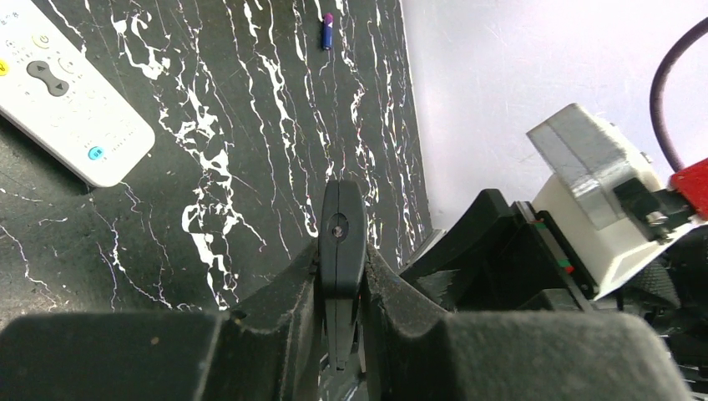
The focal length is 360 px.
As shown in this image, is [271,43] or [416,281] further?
[271,43]

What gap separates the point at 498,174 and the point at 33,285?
722 millimetres

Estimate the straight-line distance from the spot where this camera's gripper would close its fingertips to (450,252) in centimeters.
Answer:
8.5

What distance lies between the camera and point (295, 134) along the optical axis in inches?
15.07

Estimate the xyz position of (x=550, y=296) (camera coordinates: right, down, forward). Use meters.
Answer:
(0.088, 0.040, 0.155)

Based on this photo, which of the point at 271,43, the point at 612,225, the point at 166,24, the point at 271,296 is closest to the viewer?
the point at 271,296

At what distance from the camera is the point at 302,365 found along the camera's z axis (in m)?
0.069

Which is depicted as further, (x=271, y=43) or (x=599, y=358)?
(x=271, y=43)

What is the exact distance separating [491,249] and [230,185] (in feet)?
0.690

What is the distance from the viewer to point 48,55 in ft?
0.588

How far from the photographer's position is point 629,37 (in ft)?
1.843

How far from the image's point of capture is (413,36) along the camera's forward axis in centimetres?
73.1

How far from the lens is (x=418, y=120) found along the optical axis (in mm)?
776

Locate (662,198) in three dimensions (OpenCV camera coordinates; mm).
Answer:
(111, -2, 125)

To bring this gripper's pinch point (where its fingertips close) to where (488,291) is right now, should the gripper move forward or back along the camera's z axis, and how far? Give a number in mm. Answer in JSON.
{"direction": "forward", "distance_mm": 63}

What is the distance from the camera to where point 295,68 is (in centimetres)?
38.7

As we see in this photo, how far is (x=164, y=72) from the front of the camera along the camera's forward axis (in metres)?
0.256

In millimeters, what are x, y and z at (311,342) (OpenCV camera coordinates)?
(-8, 31, 81)

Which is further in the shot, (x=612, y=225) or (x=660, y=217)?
(x=612, y=225)

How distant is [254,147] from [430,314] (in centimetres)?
28.2

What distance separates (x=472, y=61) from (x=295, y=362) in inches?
29.10

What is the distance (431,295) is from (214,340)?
20.9cm

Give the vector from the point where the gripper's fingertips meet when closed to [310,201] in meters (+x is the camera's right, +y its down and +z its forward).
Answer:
(-0.039, -0.020, 0.251)

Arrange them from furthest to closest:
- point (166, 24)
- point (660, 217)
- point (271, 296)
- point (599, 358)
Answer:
1. point (166, 24)
2. point (660, 217)
3. point (271, 296)
4. point (599, 358)

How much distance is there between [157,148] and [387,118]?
403mm

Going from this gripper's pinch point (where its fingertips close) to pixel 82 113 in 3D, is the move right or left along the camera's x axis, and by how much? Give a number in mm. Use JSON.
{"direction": "left", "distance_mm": 140}

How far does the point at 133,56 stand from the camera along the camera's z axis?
9.35 inches
